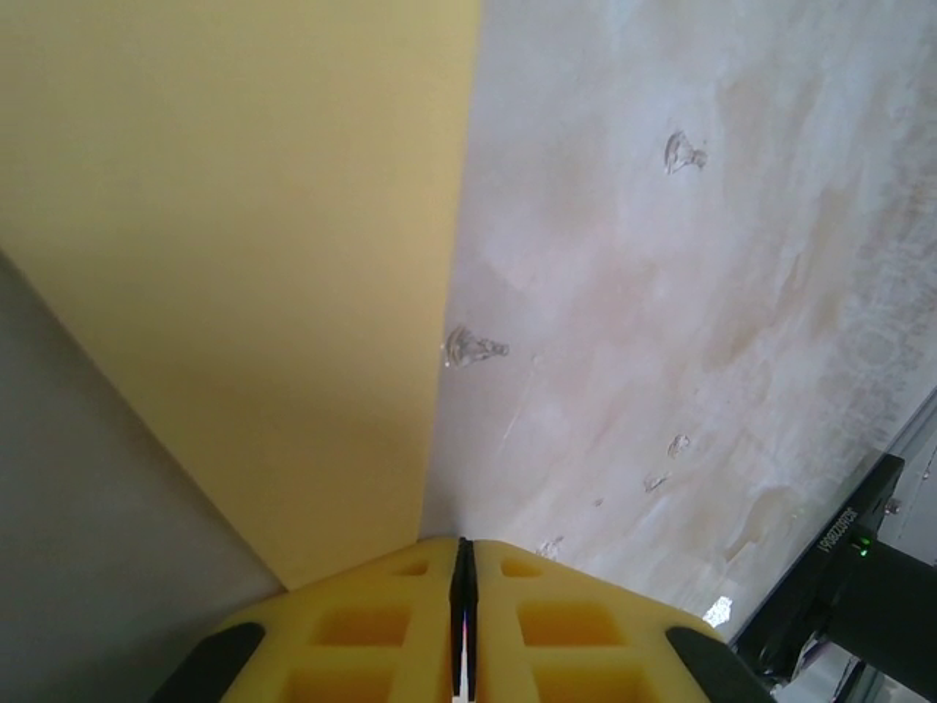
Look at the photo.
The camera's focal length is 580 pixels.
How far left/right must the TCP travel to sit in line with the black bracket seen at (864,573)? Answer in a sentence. The lateral shift required before the jaws line up with the black bracket seen at (864,573) is 8.4 in to the right.
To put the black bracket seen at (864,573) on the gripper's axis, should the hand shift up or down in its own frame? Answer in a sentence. For pointing at the black bracket seen at (864,573), the required vertical shift in the gripper's frame is down.
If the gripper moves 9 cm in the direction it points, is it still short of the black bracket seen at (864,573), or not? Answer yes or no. Yes.
